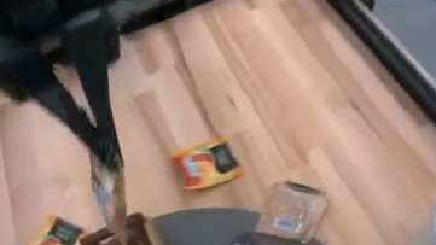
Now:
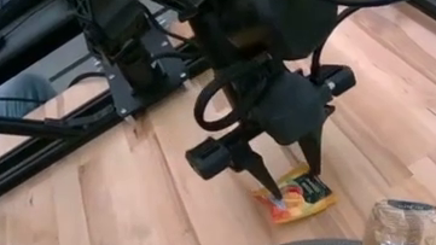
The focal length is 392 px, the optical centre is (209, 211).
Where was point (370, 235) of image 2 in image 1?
[268, 210]
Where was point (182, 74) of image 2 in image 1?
[118, 26]
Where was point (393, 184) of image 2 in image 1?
[291, 167]
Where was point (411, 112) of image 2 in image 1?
[315, 107]
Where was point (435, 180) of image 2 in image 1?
[324, 169]
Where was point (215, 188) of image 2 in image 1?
[138, 150]
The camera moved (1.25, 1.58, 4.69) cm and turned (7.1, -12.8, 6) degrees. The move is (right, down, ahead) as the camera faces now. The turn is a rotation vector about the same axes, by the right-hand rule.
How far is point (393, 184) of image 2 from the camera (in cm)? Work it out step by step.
In image 1: (291, 167)
Lens distortion: small
With the camera's turn undone = (291, 167) rotated by (-7.1, 12.8, -6) degrees = (384, 201)
Shift in y = 201 - 184 = 17 px
Pixels from centre = 201 - 211 = -10 px
Depth = (focal length × move down - pixels from centre × move ahead) / shift = (392 × 1.58 - (-10) × 4.69) / 17 = (619.36 - (-46.9)) / 17 = 666.26 / 17 = 39.2 cm
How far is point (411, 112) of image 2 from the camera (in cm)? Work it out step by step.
In image 1: (315, 107)
Lens distortion: small
With the camera's turn undone = (315, 107) rotated by (-7.1, 12.8, -6) degrees = (402, 135)
Shift in y = 135 - 112 = 23 px
Pixels from centre = 135 - 211 = -76 px
Depth = (focal length × move down - pixels from centre × move ahead) / shift = (392 × 1.58 - (-76) × 4.69) / 23 = (619.36 - (-356.44)) / 23 = 975.8 / 23 = 42.4 cm
